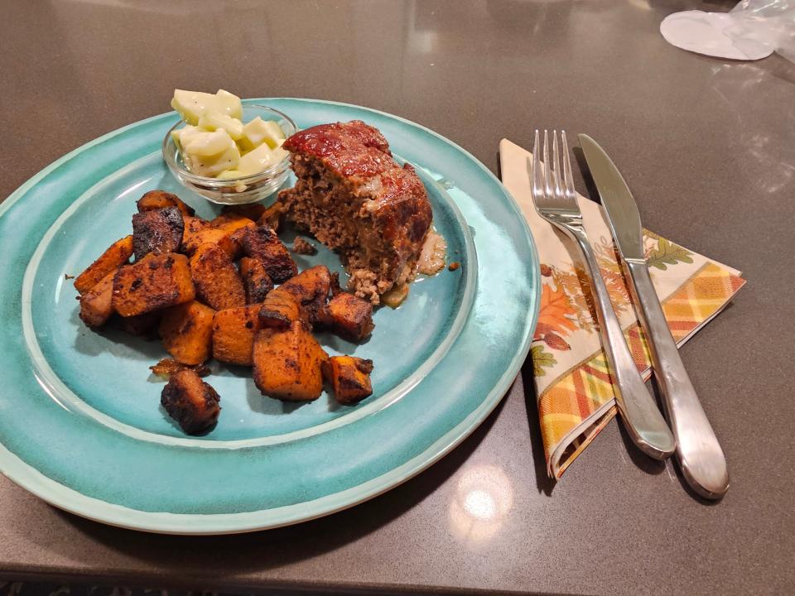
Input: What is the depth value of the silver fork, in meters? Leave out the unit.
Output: 0.325
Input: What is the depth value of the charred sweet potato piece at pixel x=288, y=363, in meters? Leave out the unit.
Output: 0.292
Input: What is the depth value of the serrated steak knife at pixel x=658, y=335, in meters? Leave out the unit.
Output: 0.325
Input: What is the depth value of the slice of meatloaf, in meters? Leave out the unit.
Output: 0.342
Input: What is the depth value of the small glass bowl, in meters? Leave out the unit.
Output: 0.366
